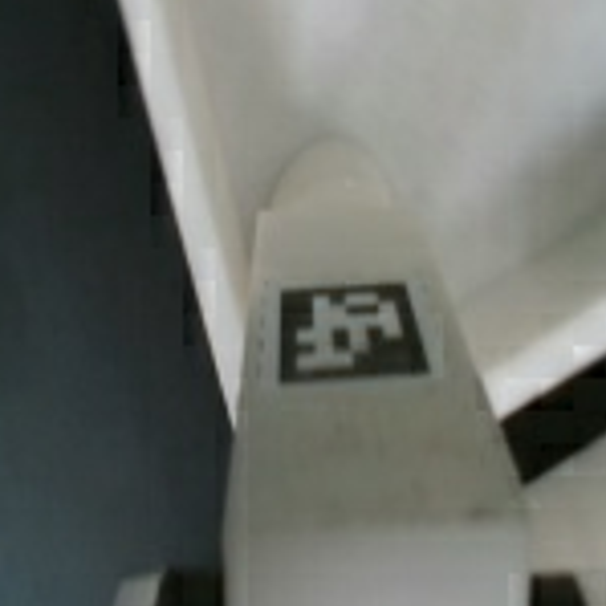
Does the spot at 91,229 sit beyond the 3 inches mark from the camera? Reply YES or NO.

YES

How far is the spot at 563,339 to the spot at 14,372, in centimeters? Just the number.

13.1

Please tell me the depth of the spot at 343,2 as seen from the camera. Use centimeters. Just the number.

14.8

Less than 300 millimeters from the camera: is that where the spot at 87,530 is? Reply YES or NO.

YES

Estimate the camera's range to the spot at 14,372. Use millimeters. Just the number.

165

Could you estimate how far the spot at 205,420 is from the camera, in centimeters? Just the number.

16.8

